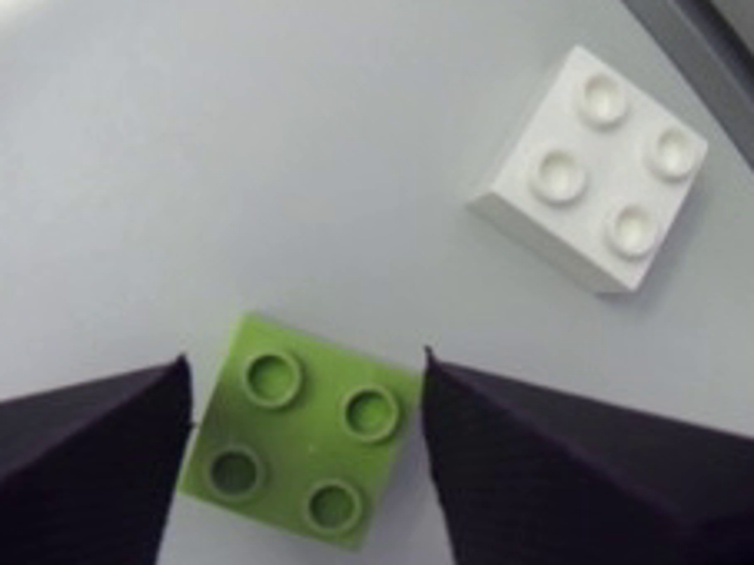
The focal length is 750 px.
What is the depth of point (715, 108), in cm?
14.1
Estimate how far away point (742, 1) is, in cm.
11.4
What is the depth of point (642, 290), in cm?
13.8
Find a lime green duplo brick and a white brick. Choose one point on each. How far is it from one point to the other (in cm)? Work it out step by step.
Lime green duplo brick: pixel (307, 430), depth ≈ 11.6 cm
White brick: pixel (592, 167), depth ≈ 12.2 cm
Offset in the image plane ≈ 6.4 cm
Depth offset = 12.2 - 11.6 = 0.6 cm
Total distance = sqrt(offset in the image plane^2 + depth offset^2) = sqrt(6.4^2 + 0.6^2) = 6.4 cm
